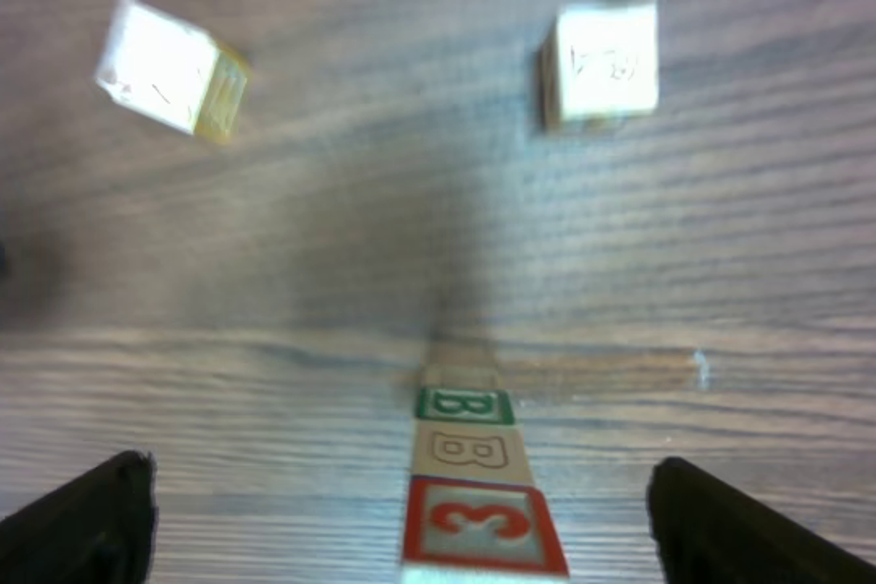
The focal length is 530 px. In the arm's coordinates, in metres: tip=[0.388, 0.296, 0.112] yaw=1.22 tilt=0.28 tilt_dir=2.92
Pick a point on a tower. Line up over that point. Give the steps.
Tower: at (466, 487)
Going straight down, the gripper lands at: (427, 334)
Gap right in the image ≈ 0.010 m
Gap up in the image ≈ -0.010 m
Image right, in the arm's axes = (cos(yaw), sin(yaw)) = (cos(1.22), sin(1.22)) = (0.344, 0.939)
Image up, in the arm's axes = (-sin(yaw), cos(yaw)) = (-0.939, 0.344)
Move = gap right * image right + gap up * image up = 0.010 * (0.344, 0.939) + (-0.010) * (-0.939, 0.344) = (0.013, 0.006) m
New position = tip + move = (0.388, 0.296) + (0.013, 0.006) = (0.401, 0.302) m
Distance to move = sqrt(0.013^2 + 0.006^2) = 0.014 m
Lined up to begin with (within 0.02 m)? 0.014 < 0.02, so yes
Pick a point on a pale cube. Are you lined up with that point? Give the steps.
Pale cube: at (602, 62)
Going straight down, the gripper lands at: (427, 334)
Gap right in the image ≈ 0.053 m
Gap up in the image ≈ 0.093 m
Image right, in the arm's axes = (cos(yaw), sin(yaw)) = (cos(1.22), sin(1.22)) = (0.344, 0.939)
Image up, in the arm's axes = (-sin(yaw), cos(yaw)) = (-0.939, 0.344)
Move = gap right * image right + gap up * image up = 0.053 * (0.344, 0.939) + 0.093 * (-0.939, 0.344) = (-0.069, 0.082) m
New position = tip + move = (0.388, 0.296) + (-0.069, 0.082) = (0.319, 0.378) m
Distance to move = sqrt((-0.069)^2 + 0.082^2) = 0.107 m
Lined up (within 0.02 m)? 0.107 >= 0.02, so no
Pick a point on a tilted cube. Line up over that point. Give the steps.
Tilted cube: at (169, 68)
Going straight down, the gripper lands at: (427, 334)
Gap right in the image ≈ -0.083 m
Gap up in the image ≈ 0.093 m
Image right, in the arm's axes = (cos(yaw), sin(yaw)) = (cos(1.22), sin(1.22)) = (0.344, 0.939)
Image up, in the arm's axes = (-sin(yaw), cos(yaw)) = (-0.939, 0.344)
Move = gap right * image right + gap up * image up = -0.083 * (0.344, 0.939) + 0.093 * (-0.939, 0.344) = (-0.116, -0.046) m
New position = tip + move = (0.388, 0.296) + (-0.116, -0.046) = (0.272, 0.250) m
Distance to move = sqrt((-0.116)^2 + (-0.046)^2) = 0.125 m
Lined up to begin with (within 0.02 m)? 0.125 >= 0.02, so no
